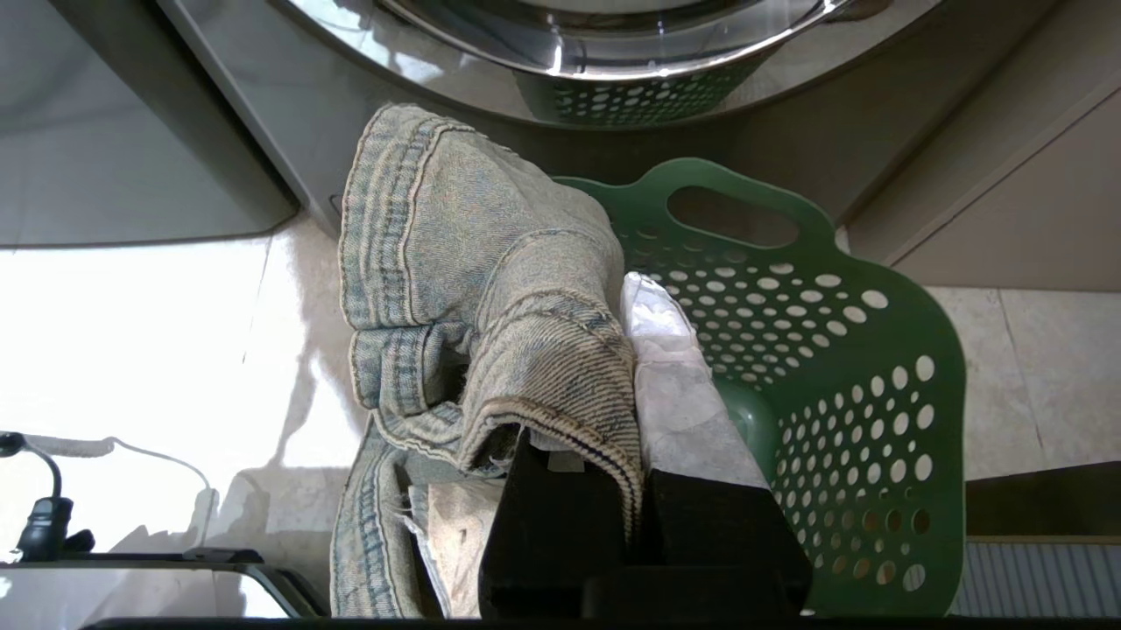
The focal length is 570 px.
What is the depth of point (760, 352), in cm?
59.7
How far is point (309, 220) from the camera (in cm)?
76.7
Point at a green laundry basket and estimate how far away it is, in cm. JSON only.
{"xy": [840, 367], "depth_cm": 53.2}
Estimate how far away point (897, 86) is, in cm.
45.1
